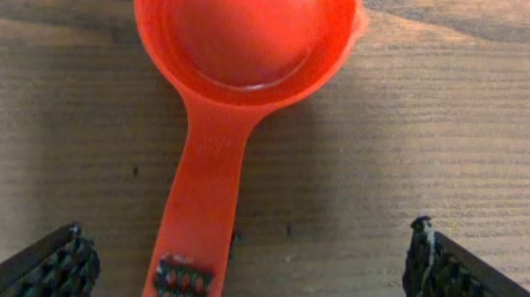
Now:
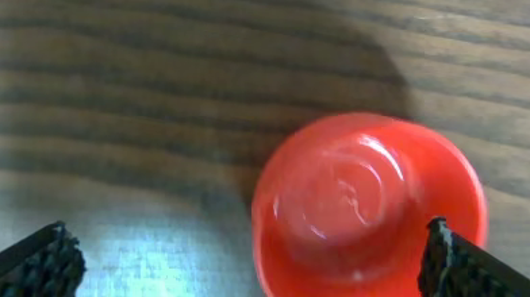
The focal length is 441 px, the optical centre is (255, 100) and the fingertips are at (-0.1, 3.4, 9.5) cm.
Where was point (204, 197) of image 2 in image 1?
[115, 31]
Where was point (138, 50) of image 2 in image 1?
out of view
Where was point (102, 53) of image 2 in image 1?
out of view
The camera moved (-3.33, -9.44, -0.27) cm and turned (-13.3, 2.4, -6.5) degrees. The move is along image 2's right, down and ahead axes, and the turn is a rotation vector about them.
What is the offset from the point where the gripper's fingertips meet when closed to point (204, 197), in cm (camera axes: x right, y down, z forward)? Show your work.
Same point in image 1: (115, 31)
Lens distortion: small
With the camera's turn undone = (115, 31) rotated by (13.3, -2.4, 6.5) degrees = (99, -100)
Shift in y = -100 - 197 = -297 px
Pixels from centre = -100 - 100 = -200 px
Depth = (focal length · move down - pixels from centre · move ahead) / shift = (441 · (-9.44) - (-200) · (-0.27)) / (-297) = (-4163.04 - 54) / (-297) = -4217.04 / (-297) = 14.2 cm
Right of the camera = (x - centre x) · depth / focal length = (204 - 255) · 14.2 / 441 = -1.6 cm
Down from the camera = (y - centre y) · depth / focal length = (197 - 100) · 14.2 / 441 = 3.1 cm
Offset = (right, down, depth) - fingertips = (-1.6, 3.1, 14.2) - (-0.1, 3.4, 9.5) = (-1.5, -0.3, 4.7) cm
Is that point where the fingertips would close? no
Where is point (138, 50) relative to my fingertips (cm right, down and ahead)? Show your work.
Same point in image 1: out of view, so can't triangulate
Depth by eye ≈ 13.7 cm
Right of the camera = (x - centre x) · depth / focal length = (138 - 255) · 13.7 / 441 = -3.6 cm
Down from the camera = (y - centre y) · depth / focal length = (50 - 100) · 13.7 / 441 = -1.6 cm
Offset = (right, down, depth) - fingertips = (-3.6, -1.6, 13.7) - (-0.1, 3.4, 9.5) = (-3.5, -5.0, 4.2) cm
Is that point where the fingertips would close? no
